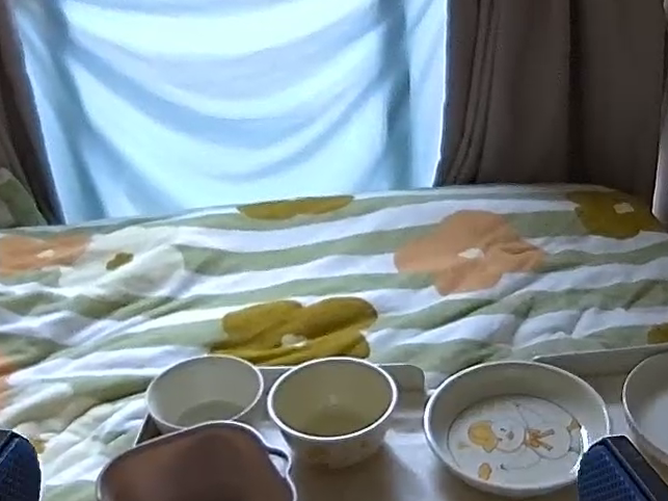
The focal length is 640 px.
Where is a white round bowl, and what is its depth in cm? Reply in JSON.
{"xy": [204, 395], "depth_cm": 61.7}
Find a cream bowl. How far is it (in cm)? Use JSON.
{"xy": [334, 411], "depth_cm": 58.9}
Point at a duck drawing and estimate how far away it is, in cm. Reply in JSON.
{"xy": [520, 428], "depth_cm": 55.9}
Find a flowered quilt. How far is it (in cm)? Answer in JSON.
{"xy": [209, 286], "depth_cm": 121.1}
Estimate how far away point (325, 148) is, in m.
1.703
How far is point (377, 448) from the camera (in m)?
0.563
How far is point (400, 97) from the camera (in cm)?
164.8
